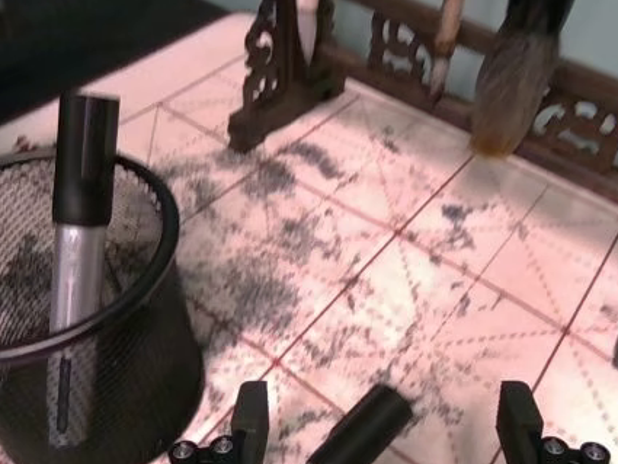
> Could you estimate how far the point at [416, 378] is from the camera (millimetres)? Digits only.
255
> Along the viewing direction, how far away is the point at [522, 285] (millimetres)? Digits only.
288
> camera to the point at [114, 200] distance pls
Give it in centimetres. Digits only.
22.3
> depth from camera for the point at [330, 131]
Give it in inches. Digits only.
14.9
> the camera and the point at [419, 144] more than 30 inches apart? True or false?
False
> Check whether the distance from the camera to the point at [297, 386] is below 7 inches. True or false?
False
